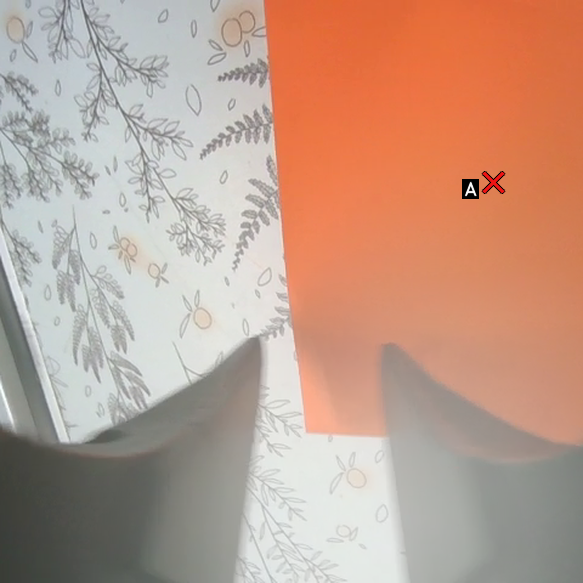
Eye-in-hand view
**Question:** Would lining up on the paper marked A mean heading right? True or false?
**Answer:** true

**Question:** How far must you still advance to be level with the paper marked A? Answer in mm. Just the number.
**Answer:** 39

